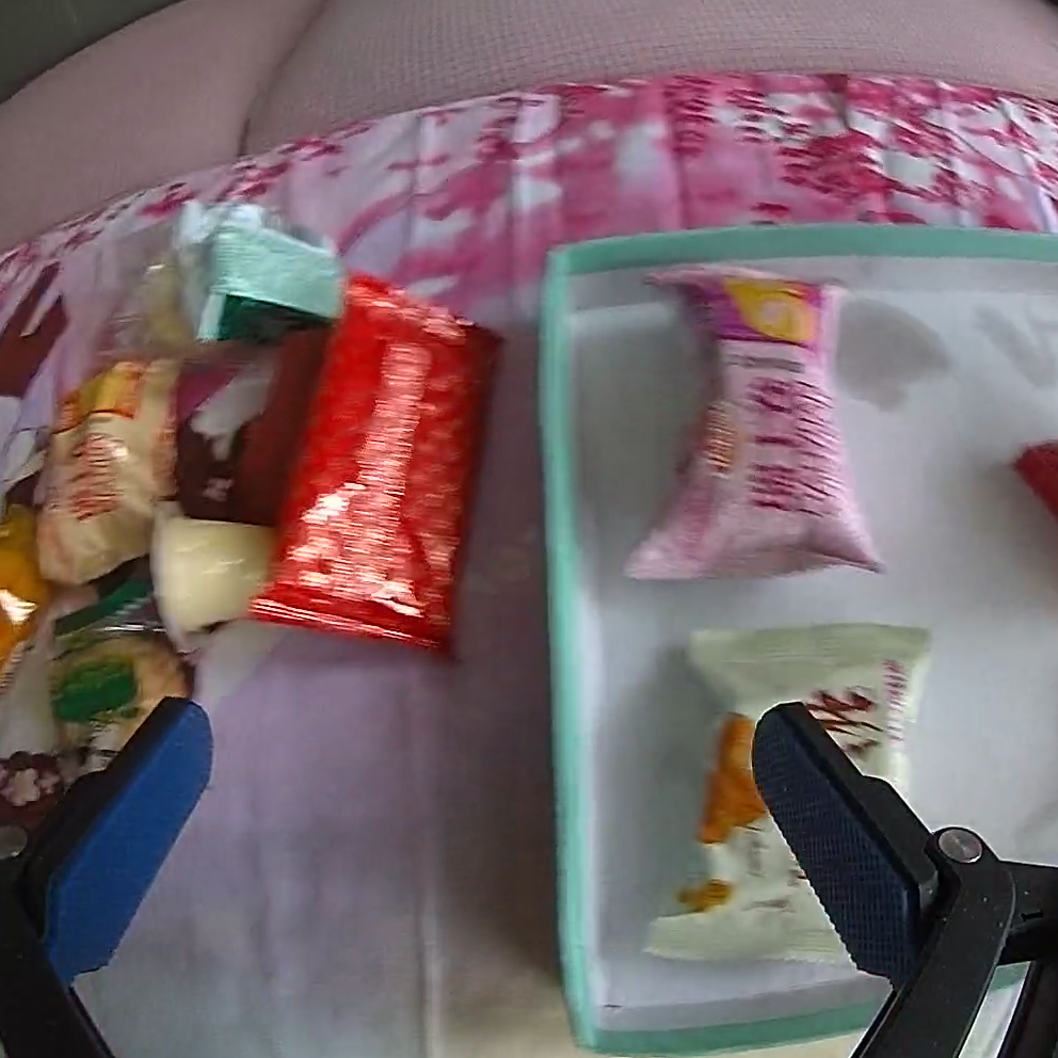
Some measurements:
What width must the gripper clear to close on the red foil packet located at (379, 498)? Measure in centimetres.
5.4 cm
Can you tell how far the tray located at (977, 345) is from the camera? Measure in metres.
0.181 m
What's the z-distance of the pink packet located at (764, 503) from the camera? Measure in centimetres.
14.8 cm
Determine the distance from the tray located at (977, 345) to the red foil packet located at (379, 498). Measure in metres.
0.216 m
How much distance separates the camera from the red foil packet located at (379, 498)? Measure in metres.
0.184 m
